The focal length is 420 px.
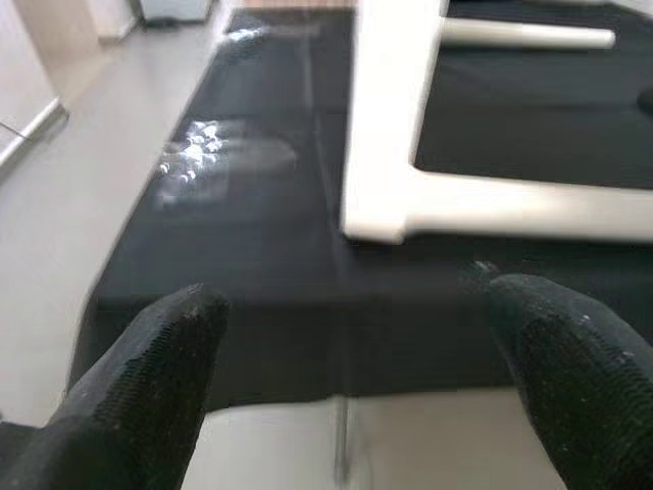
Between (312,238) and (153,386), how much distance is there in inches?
11.97

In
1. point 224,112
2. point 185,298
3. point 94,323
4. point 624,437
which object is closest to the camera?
point 624,437

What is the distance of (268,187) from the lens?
1.428ft

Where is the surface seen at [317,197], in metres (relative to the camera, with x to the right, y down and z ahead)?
(-0.020, -0.050, 0.418)

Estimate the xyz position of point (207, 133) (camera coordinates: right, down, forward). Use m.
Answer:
(-0.161, -0.141, 0.514)

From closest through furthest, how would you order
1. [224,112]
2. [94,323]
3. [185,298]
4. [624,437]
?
1. [624,437]
2. [185,298]
3. [94,323]
4. [224,112]

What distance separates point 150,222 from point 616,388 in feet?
1.285

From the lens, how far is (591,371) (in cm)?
6.7

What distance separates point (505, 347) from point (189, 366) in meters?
0.065

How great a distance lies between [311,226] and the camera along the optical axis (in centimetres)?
38.4

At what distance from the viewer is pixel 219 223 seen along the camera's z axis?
0.390 meters

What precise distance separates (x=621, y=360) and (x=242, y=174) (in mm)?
425

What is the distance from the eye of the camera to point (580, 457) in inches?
2.71

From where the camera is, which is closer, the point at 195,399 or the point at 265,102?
the point at 195,399

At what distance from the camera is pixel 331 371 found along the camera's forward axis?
1.186ft

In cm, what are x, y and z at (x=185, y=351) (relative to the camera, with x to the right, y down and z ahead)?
(-2.9, 1.9, 7.8)

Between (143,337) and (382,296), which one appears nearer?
(143,337)

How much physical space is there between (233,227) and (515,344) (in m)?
0.331

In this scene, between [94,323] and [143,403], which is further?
[94,323]

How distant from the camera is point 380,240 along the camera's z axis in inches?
13.78

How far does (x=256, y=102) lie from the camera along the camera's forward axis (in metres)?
0.597

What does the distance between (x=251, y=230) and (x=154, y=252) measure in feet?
0.278

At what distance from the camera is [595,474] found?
2.58 inches
